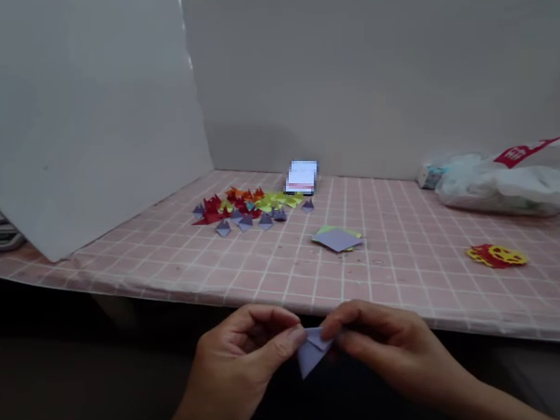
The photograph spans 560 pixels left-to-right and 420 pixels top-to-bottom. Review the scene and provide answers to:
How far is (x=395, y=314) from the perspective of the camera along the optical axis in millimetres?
202

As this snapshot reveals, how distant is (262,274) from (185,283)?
114mm

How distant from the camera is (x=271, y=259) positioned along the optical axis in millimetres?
470

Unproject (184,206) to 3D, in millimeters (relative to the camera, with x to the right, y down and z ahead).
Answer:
(-217, -5, 679)

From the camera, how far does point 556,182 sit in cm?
55.4

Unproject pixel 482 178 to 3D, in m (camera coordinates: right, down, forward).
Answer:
(0.445, -0.089, 0.623)

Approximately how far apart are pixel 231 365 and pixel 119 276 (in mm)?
327

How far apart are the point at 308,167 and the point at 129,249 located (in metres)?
0.526

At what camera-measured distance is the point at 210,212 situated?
63.0 cm

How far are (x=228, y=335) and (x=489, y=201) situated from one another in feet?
2.202

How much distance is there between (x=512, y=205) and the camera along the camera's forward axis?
0.614m

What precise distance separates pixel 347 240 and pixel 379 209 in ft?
0.655

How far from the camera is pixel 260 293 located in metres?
0.391

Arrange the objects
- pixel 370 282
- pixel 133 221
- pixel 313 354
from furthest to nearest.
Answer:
pixel 133 221 > pixel 370 282 > pixel 313 354

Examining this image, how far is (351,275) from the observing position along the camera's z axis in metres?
0.427

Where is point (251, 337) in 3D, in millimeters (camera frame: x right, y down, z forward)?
(-24, 144, 229)

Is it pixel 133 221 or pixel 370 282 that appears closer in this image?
pixel 370 282

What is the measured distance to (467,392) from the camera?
171 mm

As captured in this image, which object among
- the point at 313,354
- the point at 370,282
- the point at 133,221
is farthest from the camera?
the point at 133,221

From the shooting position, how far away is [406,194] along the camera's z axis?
0.761m

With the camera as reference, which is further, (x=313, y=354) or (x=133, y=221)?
(x=133, y=221)

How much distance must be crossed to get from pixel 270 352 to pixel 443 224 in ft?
1.769
